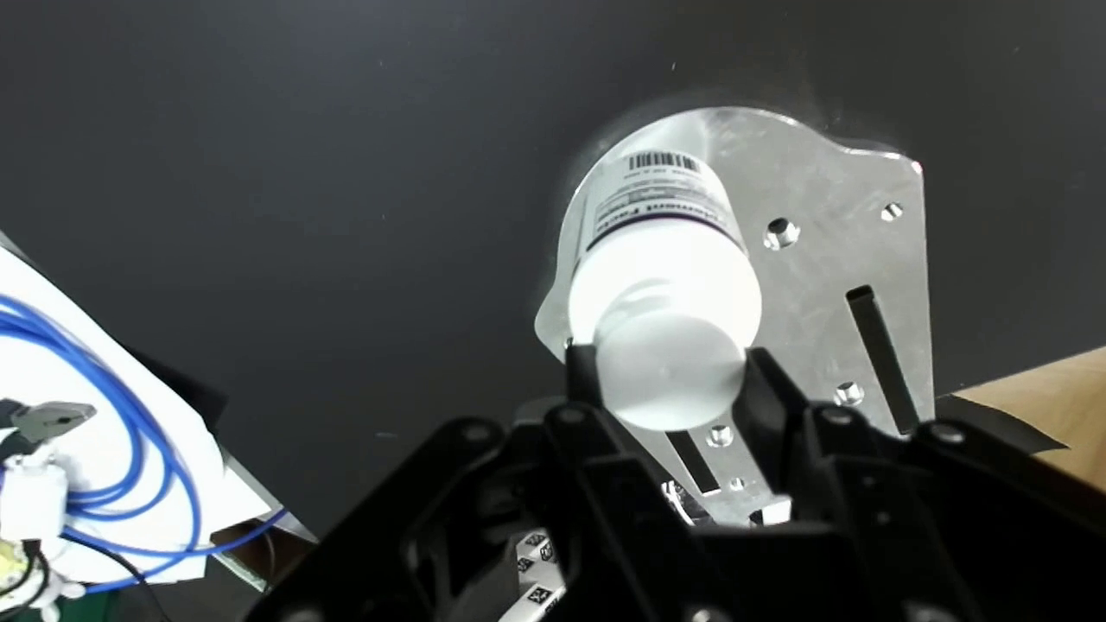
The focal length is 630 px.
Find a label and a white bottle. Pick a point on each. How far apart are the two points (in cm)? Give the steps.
Label: at (658, 184), depth: about 19.6 cm
White bottle: at (666, 290), depth: about 16.0 cm
Gap across the image: about 3.4 cm
Depth gap = 19.6 - 16.0 = 3.6 cm
Straight-line distance = sqrt(gap across the image^2 + depth gap^2) = sqrt(3.4^2 + 3.6^2) = 5.0 cm
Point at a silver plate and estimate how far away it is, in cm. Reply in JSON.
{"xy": [816, 182], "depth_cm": 27.4}
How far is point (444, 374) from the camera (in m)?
0.38
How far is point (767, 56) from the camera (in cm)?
26.8
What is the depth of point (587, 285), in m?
0.17
